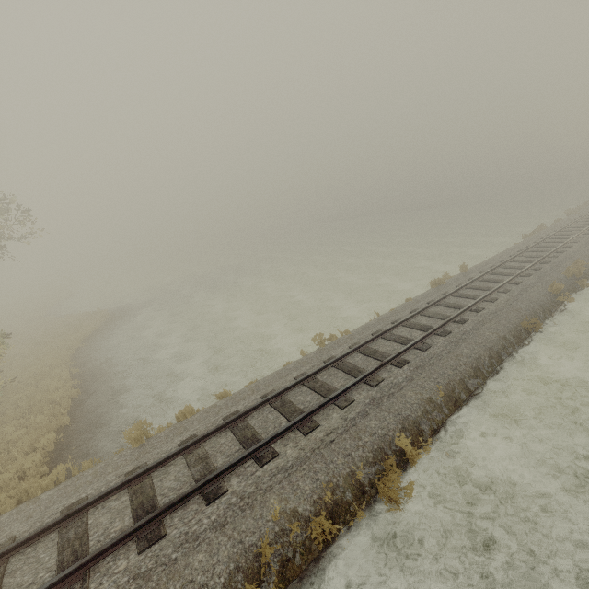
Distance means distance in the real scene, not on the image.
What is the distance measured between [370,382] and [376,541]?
421 centimetres

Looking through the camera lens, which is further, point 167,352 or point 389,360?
point 167,352

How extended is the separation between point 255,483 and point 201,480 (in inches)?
50.8

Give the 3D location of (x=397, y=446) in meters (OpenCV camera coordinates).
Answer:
(2.67, 3.97, 7.68)

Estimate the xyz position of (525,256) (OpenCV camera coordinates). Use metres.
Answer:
(15.20, -2.52, 19.42)

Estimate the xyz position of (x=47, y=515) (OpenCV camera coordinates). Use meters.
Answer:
(-5.95, 5.33, 7.09)

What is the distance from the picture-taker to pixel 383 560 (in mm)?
5879

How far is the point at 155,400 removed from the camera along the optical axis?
12.6 metres

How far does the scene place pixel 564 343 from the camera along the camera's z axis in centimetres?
1198

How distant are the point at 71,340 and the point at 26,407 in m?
9.34

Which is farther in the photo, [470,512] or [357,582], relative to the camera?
[470,512]

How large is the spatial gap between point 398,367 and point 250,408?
519cm

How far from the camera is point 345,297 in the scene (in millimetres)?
22141

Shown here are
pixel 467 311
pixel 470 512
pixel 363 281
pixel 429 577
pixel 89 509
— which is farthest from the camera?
pixel 363 281

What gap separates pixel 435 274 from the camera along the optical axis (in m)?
23.5

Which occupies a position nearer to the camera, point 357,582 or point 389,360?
point 357,582

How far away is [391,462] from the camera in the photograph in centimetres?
706

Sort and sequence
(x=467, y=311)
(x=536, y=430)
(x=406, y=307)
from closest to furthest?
1. (x=536, y=430)
2. (x=467, y=311)
3. (x=406, y=307)
